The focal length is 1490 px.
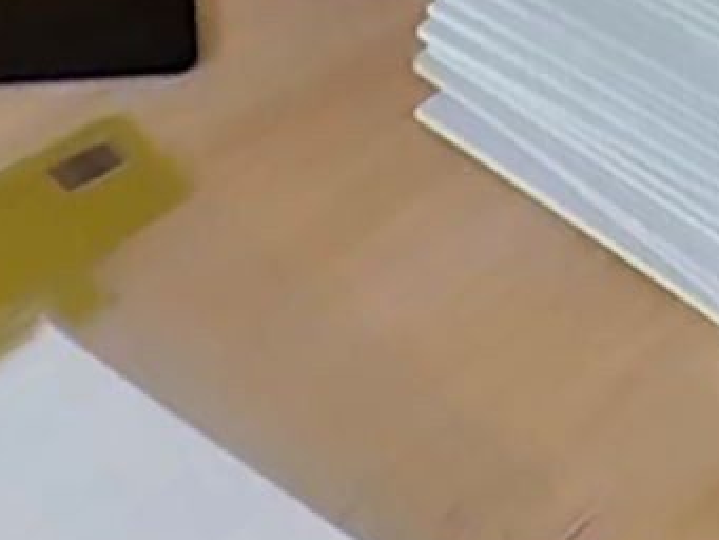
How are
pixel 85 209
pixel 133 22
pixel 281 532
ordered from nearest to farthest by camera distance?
1. pixel 281 532
2. pixel 85 209
3. pixel 133 22

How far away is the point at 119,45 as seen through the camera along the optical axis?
73.7 centimetres

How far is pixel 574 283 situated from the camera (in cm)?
64.9

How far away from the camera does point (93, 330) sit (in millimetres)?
625

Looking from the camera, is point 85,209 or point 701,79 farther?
point 85,209

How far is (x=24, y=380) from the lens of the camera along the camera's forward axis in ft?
1.980

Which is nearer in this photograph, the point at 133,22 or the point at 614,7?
the point at 614,7

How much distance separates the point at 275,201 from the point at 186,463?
0.149 meters

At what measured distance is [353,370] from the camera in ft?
2.007

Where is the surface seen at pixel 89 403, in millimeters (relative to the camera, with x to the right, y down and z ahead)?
(-108, 54, 594)

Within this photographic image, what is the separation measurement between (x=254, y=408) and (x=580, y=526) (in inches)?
5.39

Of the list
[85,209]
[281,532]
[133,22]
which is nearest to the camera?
[281,532]

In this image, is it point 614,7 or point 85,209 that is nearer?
point 614,7

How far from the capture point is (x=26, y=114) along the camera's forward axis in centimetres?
70.8

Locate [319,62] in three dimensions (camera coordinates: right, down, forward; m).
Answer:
(-0.020, -0.102, 0.729)

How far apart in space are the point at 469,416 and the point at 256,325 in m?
0.097

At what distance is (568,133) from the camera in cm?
64.1

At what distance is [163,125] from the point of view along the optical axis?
0.707m

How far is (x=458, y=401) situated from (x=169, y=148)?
0.192 meters

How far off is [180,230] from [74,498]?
14.8 cm

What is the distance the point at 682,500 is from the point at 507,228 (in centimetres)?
14.6

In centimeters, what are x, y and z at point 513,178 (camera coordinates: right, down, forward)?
(7.0, -4.2, 68.0)

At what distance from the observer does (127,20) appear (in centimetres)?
74.4
